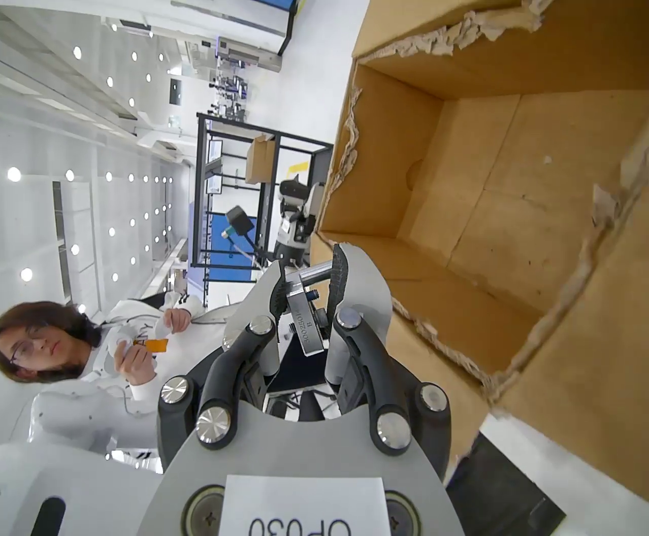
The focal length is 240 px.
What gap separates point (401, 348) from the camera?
21.0 cm

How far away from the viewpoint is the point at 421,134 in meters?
0.356

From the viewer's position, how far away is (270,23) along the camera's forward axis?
3.374 meters

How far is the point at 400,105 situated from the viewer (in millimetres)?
325

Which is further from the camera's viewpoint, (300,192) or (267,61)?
(267,61)

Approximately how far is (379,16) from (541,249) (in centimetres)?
29.5

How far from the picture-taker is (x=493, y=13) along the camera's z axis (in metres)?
0.142

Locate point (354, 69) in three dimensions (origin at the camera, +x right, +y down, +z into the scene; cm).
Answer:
(3.6, -24.9, 28.9)

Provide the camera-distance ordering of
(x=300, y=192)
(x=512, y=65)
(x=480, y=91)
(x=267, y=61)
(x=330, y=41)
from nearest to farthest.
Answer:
(x=512, y=65) < (x=480, y=91) < (x=300, y=192) < (x=330, y=41) < (x=267, y=61)

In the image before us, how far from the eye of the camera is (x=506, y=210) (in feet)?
0.883

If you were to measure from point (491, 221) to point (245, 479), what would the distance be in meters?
0.330

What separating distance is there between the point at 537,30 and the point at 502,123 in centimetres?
14.0

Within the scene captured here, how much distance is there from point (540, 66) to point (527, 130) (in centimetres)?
7.3

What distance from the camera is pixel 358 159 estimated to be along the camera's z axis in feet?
1.123

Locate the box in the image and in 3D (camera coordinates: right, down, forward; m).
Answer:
(483, 177), at (0.194, -0.111, 0.293)

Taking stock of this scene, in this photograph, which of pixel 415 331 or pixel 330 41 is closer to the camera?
pixel 415 331

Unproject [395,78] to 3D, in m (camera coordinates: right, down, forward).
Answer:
(0.091, -0.246, 0.301)

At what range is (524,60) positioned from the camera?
184 millimetres
